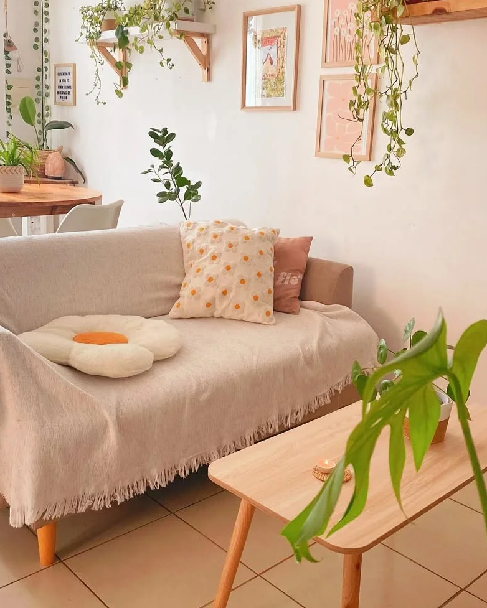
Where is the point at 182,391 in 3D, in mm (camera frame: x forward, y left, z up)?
(2037, 186, -264)

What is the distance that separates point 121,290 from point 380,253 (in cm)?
110

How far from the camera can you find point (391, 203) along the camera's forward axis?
2767mm

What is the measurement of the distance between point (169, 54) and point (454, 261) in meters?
2.01

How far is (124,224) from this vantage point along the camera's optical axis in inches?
167

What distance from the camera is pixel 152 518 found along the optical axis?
2153 millimetres

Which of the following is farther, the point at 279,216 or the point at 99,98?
the point at 99,98

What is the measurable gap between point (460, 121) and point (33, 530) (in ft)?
6.67

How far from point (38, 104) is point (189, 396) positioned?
3.42 meters

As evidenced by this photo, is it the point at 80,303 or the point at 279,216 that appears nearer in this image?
the point at 80,303

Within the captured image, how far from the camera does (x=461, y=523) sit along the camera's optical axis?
7.30 ft

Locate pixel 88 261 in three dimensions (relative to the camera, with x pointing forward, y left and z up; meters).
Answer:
(2.55, 0.59, 0.16)

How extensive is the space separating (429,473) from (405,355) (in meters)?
1.19

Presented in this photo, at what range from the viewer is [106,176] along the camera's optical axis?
4.27 m

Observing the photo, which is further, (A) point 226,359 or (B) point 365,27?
(B) point 365,27

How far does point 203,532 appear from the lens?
2100mm

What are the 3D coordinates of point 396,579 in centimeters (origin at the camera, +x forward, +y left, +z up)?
(193, -42, -76)

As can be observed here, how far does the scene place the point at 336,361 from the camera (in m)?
2.51

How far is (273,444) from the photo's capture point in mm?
1663

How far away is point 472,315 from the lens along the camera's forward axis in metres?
2.60

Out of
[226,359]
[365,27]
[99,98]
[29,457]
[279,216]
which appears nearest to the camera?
[29,457]

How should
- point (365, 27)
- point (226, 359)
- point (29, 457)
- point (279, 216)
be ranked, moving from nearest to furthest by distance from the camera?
1. point (29, 457)
2. point (226, 359)
3. point (365, 27)
4. point (279, 216)

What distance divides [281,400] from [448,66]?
1.38 metres
